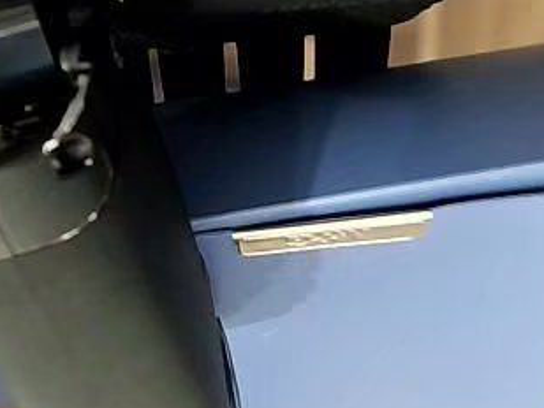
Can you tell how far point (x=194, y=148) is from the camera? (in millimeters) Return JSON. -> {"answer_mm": 98}
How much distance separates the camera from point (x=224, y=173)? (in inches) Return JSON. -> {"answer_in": 3.7}
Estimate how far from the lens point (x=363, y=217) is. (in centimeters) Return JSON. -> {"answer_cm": 9.8}
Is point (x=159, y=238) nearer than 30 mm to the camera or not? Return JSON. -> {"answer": false}
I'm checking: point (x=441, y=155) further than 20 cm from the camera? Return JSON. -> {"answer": false}
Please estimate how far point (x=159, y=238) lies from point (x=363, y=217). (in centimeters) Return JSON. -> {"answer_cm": 4.3}
